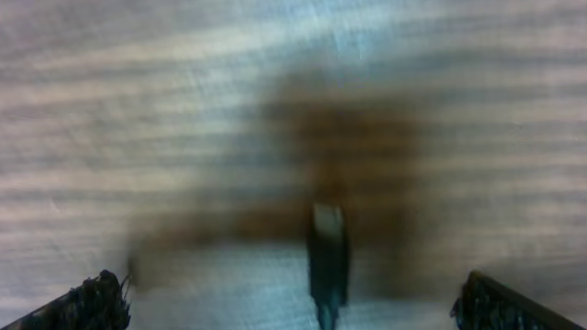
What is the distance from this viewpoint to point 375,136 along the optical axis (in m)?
0.09

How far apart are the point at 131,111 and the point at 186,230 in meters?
0.04

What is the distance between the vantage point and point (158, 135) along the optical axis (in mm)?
96

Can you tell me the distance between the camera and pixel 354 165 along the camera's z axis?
0.304ft

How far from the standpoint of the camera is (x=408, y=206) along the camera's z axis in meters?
0.09

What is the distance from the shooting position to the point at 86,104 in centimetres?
9.6

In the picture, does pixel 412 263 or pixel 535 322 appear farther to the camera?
pixel 412 263

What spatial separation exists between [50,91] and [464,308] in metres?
0.13

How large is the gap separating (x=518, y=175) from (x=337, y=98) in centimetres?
5.3

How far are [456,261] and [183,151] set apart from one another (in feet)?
0.27

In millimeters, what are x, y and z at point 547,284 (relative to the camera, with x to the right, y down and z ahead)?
(71, 34, 94)

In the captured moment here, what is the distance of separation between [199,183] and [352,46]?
56 mm

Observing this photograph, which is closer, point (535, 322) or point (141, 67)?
point (535, 322)

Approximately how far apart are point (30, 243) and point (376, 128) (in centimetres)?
10.9

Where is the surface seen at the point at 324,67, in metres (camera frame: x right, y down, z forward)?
(0.008, -0.025, 0.089)

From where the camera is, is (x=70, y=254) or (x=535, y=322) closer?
(x=535, y=322)

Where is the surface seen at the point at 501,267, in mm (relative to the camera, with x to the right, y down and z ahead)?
(58, 29, 94)

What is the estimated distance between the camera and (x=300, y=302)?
0.334 feet

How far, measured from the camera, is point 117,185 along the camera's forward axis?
0.10m

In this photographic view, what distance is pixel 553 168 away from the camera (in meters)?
0.09

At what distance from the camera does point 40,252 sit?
10.6 cm
